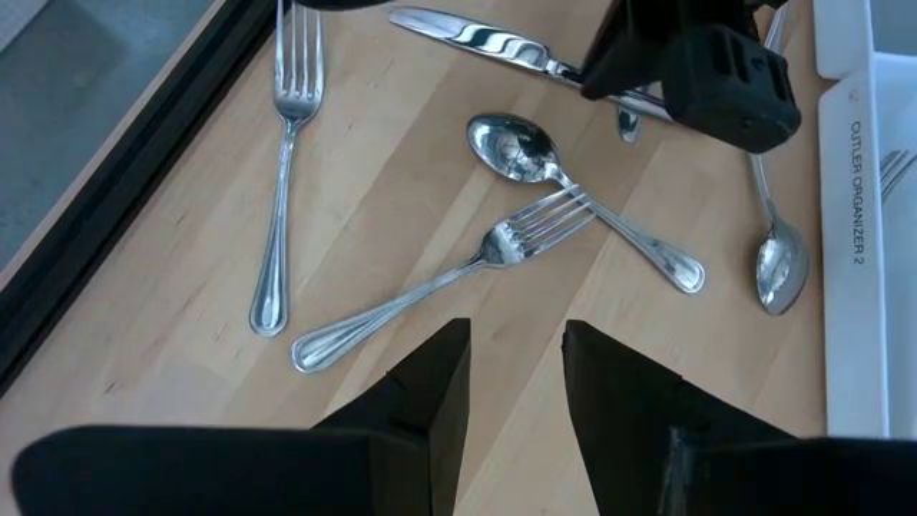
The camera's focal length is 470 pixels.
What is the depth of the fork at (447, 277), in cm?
28.2
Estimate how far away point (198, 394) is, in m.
0.253
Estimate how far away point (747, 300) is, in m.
0.305
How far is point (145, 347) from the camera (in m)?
0.251
